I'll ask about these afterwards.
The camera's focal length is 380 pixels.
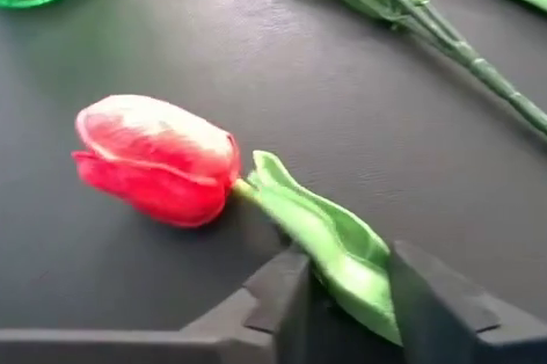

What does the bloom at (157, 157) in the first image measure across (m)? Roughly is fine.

0.03

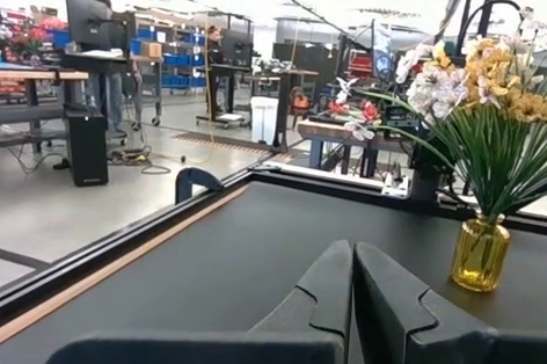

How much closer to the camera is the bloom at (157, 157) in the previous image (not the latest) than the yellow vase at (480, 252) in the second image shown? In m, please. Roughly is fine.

0.37

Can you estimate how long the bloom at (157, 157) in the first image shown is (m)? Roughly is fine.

0.04

